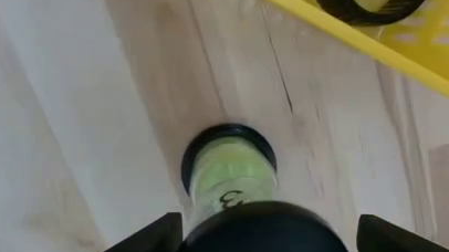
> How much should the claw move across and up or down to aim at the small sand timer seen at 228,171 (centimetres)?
left by 1.4 centimetres, up by 0.4 centimetres
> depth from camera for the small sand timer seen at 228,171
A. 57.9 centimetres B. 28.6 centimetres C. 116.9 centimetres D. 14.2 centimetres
D
